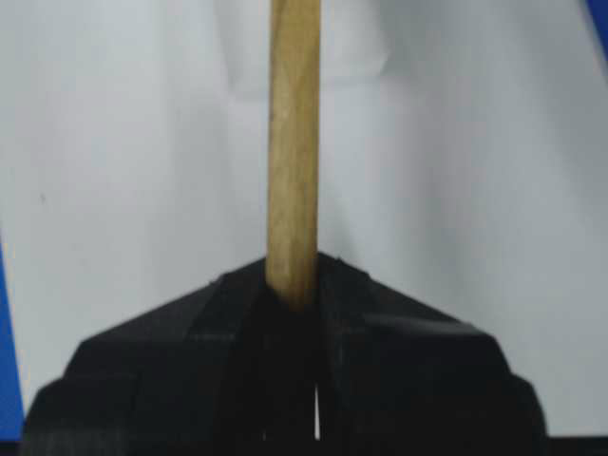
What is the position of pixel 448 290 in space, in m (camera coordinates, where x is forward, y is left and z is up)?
(0.234, -0.056, -0.020)

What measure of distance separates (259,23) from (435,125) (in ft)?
0.265

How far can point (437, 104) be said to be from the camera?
0.249 m

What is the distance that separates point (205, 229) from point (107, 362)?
0.496ft

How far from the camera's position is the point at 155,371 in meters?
0.077

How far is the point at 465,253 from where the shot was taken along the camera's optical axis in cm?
23.7

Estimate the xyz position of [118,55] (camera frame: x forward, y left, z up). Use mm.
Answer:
(247, 73, 73)

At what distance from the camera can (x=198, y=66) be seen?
248mm

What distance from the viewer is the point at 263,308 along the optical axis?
12.0 centimetres

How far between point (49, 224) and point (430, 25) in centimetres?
17.2

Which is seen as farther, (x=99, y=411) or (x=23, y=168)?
(x=23, y=168)

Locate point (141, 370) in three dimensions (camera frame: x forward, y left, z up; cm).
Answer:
(7.8, 2.0, -1.7)

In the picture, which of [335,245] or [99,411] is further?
[335,245]

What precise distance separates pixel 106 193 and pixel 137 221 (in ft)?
0.054

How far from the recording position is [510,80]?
25.2 centimetres

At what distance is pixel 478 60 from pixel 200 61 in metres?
0.113

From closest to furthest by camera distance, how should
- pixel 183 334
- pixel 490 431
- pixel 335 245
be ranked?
pixel 490 431 < pixel 183 334 < pixel 335 245

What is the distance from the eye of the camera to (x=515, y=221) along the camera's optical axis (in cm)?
24.0

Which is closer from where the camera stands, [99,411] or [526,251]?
[99,411]

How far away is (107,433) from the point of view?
0.222 ft

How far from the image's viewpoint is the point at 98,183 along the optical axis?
236 mm

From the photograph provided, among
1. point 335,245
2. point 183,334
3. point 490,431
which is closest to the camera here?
point 490,431

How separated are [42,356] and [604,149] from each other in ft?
0.753
